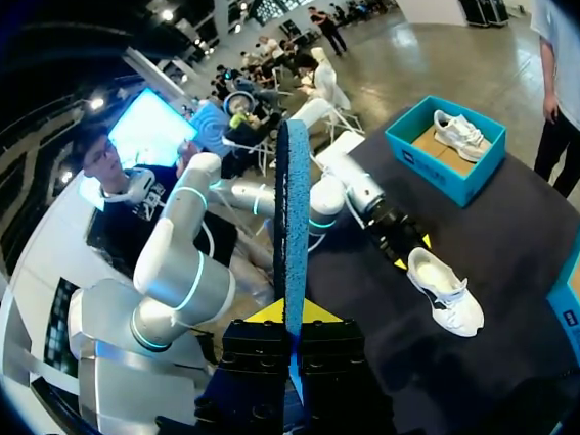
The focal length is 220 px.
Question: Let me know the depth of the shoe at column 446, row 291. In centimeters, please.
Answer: 39.7cm from the camera.

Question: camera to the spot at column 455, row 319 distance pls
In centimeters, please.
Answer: 35.1cm or so.

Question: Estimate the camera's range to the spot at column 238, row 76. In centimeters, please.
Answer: 277.7cm, roughly.

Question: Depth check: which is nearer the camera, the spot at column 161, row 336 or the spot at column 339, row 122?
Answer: Looks like the spot at column 161, row 336.

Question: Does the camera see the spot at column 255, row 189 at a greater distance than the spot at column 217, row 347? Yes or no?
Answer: no

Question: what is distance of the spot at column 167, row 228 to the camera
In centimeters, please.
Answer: Approximately 34.3cm.

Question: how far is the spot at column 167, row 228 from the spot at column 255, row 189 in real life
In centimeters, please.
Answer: 33.1cm or so.

